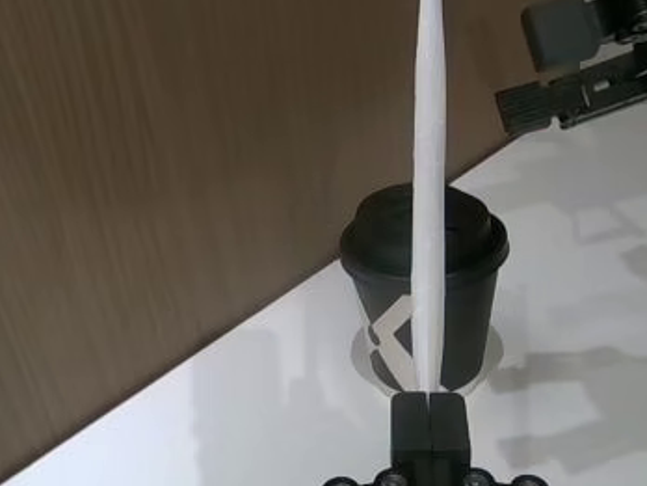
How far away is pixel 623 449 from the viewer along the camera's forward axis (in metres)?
0.369

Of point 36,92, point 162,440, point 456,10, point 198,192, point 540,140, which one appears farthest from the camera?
point 540,140

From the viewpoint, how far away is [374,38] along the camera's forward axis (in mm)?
545

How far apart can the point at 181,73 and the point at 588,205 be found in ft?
1.189

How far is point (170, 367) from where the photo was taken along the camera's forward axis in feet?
1.579

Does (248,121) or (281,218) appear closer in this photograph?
(248,121)

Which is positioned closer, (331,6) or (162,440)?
(162,440)

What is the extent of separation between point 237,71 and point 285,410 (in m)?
0.206

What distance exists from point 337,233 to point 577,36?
37.6 cm

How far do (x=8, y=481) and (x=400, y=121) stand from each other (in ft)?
1.230

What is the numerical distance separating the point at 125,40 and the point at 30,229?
4.30 inches

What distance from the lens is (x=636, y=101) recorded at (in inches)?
10.74

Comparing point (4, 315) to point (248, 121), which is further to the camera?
point (248, 121)

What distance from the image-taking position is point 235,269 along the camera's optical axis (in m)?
0.500

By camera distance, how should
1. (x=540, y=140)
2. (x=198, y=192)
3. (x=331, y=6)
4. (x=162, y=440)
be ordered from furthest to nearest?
1. (x=540, y=140)
2. (x=331, y=6)
3. (x=198, y=192)
4. (x=162, y=440)

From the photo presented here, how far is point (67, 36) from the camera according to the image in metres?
0.371

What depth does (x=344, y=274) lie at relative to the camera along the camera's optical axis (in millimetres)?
552

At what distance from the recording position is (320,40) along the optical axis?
503mm

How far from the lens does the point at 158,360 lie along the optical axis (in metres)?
0.472

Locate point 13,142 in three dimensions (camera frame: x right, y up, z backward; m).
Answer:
(-0.147, 0.048, -0.366)

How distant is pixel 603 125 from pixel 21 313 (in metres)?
0.613

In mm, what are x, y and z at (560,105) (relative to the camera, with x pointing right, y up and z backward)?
(94, 55, -283)

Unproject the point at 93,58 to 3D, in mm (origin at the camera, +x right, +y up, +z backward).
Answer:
(-115, 93, -385)
